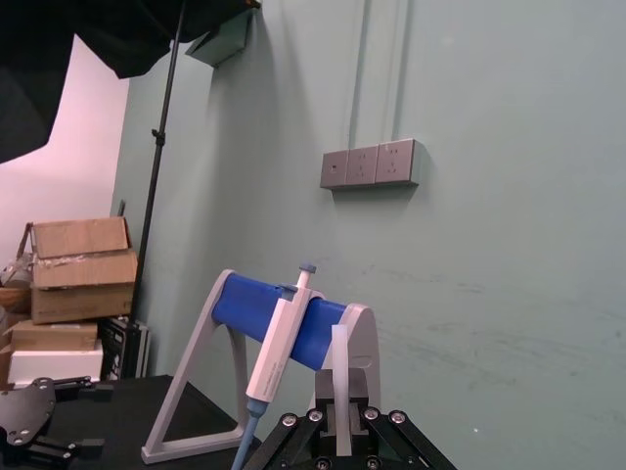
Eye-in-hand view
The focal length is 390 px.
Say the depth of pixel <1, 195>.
approx. 218.0 centimeters

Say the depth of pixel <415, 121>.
approx. 81.9 centimeters

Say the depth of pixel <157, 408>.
approx. 69.0 centimeters

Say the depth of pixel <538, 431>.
approx. 57.8 centimeters

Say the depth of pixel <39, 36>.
approx. 112.1 centimeters

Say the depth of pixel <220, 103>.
approx. 152.1 centimeters

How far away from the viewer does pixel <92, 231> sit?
approx. 174.5 centimeters

